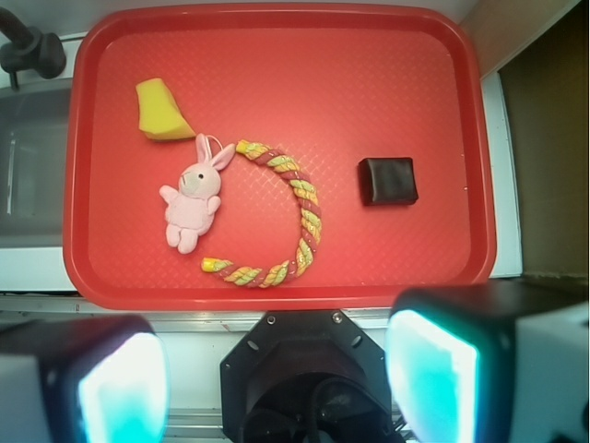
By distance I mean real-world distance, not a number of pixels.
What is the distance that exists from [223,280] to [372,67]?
25.9 centimetres

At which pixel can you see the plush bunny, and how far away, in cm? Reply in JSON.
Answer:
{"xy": [192, 196], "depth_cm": 25.9}

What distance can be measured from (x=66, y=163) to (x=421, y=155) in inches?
13.62

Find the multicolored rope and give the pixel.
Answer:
(310, 217)

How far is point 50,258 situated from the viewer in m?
0.287

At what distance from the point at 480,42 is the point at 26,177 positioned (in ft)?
1.579

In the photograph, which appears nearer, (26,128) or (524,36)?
(524,36)

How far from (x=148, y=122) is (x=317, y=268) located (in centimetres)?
20.1

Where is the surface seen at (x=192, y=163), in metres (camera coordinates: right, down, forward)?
(-0.085, -0.060, 0.292)

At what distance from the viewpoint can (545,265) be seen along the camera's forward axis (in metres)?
0.274

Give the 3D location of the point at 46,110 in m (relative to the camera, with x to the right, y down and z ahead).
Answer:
(-0.245, -0.121, 0.299)

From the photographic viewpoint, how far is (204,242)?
0.286m

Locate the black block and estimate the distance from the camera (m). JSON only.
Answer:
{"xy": [387, 181], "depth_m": 0.272}

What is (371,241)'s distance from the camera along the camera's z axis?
0.291 meters

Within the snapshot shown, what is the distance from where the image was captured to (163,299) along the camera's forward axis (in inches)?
10.61

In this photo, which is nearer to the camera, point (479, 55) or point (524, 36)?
point (524, 36)

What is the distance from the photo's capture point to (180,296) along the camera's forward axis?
272 millimetres

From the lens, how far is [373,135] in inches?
11.75

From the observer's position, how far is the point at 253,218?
0.289 m
